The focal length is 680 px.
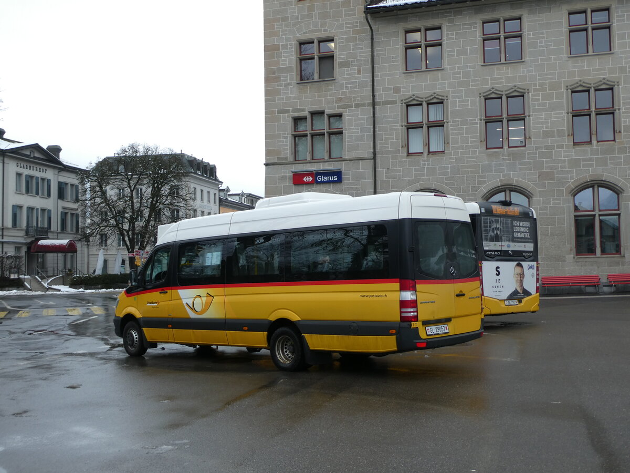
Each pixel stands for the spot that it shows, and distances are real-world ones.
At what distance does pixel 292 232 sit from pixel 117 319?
16.5 ft

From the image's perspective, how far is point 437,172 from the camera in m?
29.5

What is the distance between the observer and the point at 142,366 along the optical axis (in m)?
11.8

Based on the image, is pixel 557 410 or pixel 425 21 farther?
pixel 425 21

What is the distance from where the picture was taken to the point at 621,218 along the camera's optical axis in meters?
28.0

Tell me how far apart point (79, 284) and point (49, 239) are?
2149 centimetres

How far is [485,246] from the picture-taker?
54.3ft

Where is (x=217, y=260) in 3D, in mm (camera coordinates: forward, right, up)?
(11820, -1682, -413)

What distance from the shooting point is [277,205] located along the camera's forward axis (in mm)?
11930

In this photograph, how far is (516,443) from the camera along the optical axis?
5.88 meters

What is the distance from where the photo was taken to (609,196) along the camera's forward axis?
28.3 meters

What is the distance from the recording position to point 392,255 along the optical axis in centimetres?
931

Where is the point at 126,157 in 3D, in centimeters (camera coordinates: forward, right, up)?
(6022, -1661, 691)

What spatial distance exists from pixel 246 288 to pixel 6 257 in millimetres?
53259

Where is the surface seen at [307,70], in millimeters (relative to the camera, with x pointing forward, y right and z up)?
(31297, -324, 7575)

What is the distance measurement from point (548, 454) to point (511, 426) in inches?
37.9

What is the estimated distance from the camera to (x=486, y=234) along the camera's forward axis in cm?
1664

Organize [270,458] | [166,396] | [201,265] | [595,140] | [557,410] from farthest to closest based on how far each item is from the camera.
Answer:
[595,140] → [201,265] → [166,396] → [557,410] → [270,458]

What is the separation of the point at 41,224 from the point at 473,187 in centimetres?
5851

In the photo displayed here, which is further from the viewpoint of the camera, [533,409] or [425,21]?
[425,21]

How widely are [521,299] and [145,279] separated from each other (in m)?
9.24

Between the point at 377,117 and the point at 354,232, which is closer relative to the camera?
the point at 354,232

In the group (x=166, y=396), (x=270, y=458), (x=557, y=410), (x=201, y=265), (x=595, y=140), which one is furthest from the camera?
(x=595, y=140)
